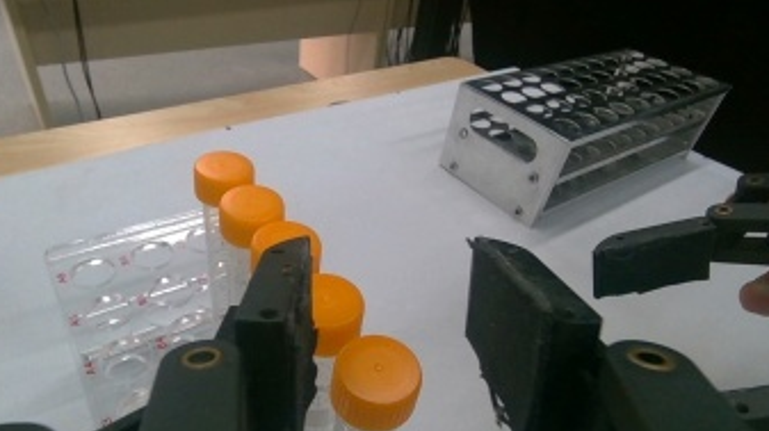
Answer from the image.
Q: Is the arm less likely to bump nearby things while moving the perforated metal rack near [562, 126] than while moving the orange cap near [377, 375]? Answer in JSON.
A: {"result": "no"}
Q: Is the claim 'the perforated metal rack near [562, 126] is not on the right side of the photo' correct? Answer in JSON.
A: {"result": "no"}
